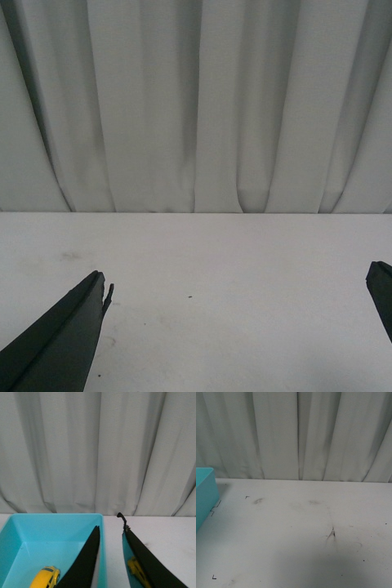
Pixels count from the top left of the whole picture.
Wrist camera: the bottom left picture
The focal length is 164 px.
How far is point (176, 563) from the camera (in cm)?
42.5
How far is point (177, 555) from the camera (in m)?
0.443
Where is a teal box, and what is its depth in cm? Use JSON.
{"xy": [24, 527], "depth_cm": 44.0}
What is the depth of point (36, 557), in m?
0.429
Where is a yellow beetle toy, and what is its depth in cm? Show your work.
Position in the image: (45, 577)
Opposite edges: (34, 576), (59, 576)
Apparent size = 59 - 34 = 25 px
Actual size ≈ 5.5 cm
Depth = focal length * actual size / apparent size = 164 * 5.5 / 25 = 36.1 cm
